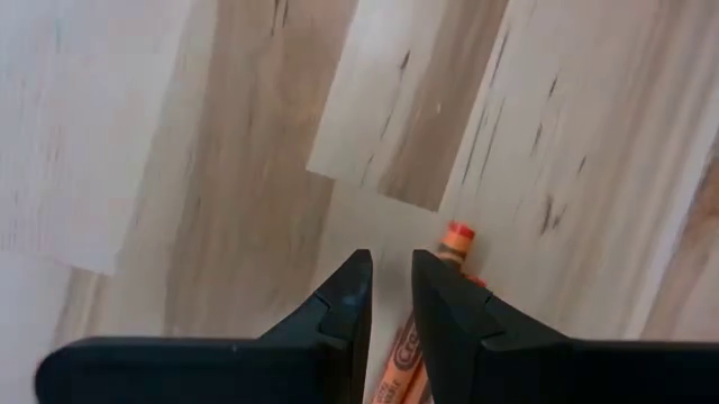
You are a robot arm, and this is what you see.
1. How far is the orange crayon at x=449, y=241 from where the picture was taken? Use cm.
11.7cm.
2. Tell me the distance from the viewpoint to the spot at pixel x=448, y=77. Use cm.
11.3cm.
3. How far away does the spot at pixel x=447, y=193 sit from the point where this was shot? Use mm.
118mm.
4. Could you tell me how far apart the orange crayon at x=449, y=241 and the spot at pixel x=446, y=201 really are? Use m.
0.013m.
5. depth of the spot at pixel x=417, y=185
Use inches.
4.6in.
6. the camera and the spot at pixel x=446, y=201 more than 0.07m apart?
Yes.
